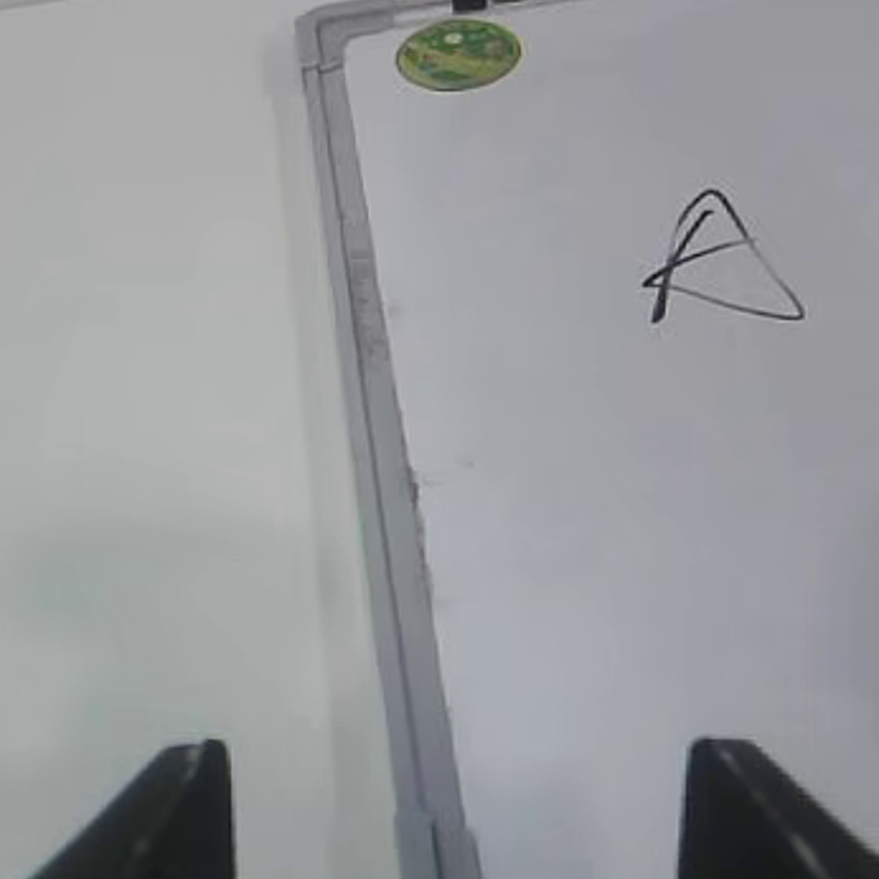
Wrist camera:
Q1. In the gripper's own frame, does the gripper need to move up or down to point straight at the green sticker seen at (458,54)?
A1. up

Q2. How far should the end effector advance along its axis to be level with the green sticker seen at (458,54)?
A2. 15.2 inches

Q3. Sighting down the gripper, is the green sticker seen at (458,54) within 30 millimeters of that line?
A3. no

